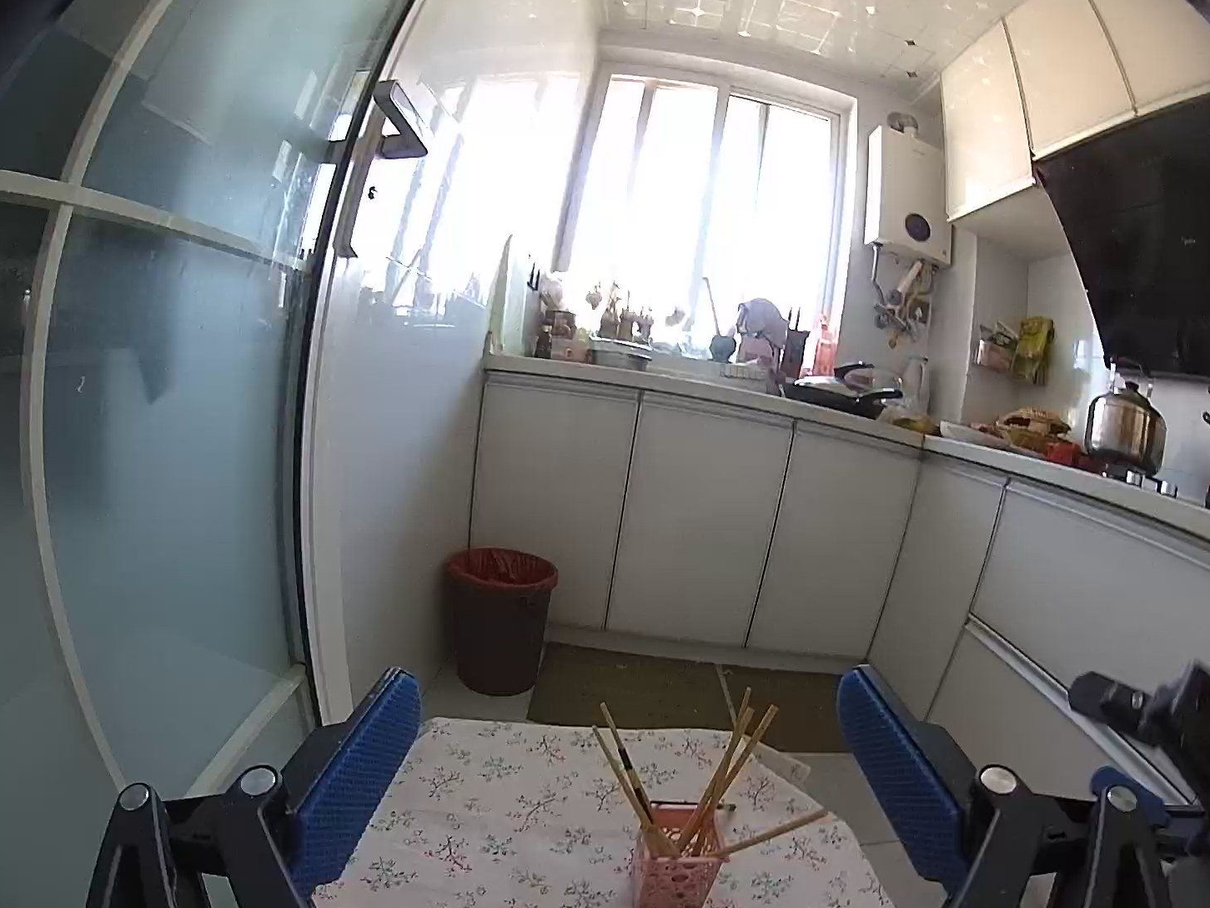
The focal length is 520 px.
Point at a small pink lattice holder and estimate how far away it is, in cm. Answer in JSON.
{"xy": [677, 877], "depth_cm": 39.2}
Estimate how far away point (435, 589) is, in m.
1.122
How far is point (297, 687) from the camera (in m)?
0.403
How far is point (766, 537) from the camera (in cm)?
133.6
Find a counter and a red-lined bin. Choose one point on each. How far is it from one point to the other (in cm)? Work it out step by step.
Counter: pixel (1049, 467), depth ≈ 73.9 cm
Red-lined bin: pixel (500, 619), depth ≈ 109.2 cm
Gap in the image plane ≈ 113.2 cm
Depth gap = 109.2 − 73.9 = 35.3 cm
Distance = √(gap in the image plane² + depth gap²) = √(113.2² + 35.3²) = 118.6 cm
